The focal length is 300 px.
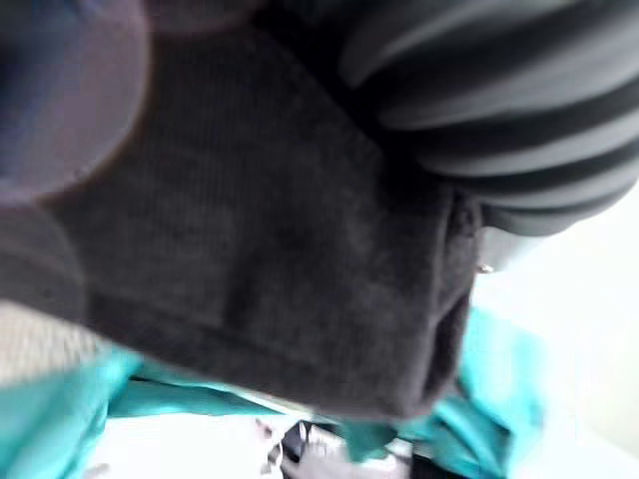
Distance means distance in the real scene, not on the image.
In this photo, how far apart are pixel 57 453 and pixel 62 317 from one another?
0.103 m

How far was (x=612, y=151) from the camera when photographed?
0.197 ft

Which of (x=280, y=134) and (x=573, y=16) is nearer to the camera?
(x=573, y=16)

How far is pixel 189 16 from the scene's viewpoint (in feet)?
0.203

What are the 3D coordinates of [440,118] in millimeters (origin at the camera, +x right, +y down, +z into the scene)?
(23, -26, 61)

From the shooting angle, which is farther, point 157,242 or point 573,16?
point 157,242

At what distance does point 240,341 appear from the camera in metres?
0.066

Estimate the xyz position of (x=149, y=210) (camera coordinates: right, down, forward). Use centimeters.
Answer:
(-3.7, -0.8, 6.3)

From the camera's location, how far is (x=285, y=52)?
67mm

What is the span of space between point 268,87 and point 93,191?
4.2 cm

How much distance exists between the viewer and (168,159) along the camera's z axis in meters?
0.064

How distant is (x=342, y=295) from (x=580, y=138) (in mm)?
55

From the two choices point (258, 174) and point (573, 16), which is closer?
point (573, 16)

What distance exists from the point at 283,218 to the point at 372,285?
0.086 feet

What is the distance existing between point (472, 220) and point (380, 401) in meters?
0.051

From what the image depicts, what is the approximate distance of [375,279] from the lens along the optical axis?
0.071 metres

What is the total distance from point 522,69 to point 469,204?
0.035m

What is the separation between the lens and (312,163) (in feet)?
0.229

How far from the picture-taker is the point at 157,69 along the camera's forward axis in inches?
2.49

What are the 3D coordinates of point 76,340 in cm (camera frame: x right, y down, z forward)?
(-8.7, 3.2, 10.4)

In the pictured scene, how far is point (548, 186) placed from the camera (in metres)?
0.066
